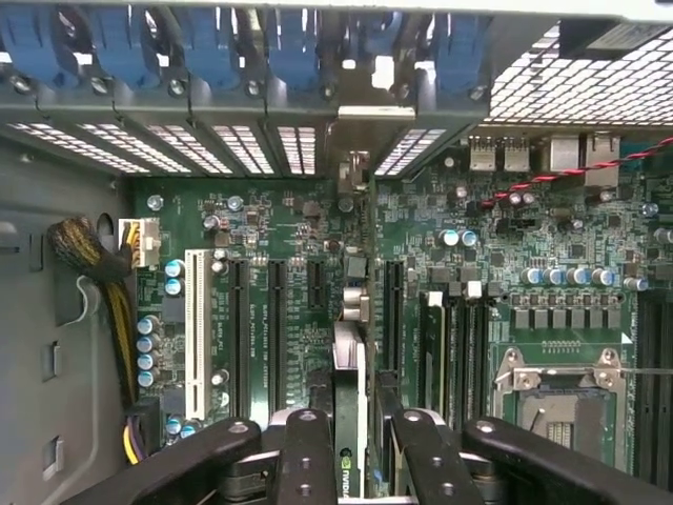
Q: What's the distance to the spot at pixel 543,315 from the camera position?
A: 22.0 centimetres
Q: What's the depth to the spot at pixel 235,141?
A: 14.5 centimetres
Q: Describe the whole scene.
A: The view looks into an open metal computer case with a green motherboard full of slots, capacitors and connectors. Black gripper fingers reach in from the bottom and hold a narrow card marked NVIDIA. Blue plastic parts and perforated metal slot covers run along the top, and a bundle of black and yellow cables hangs on the left.
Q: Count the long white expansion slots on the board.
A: There is one long white expansion slot.
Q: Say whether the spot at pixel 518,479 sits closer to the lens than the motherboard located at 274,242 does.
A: yep
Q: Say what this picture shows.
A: A black gripper is holding a graphics card over the green motherboard inside an open computer case.
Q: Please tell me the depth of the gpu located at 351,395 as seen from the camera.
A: 13.6 centimetres
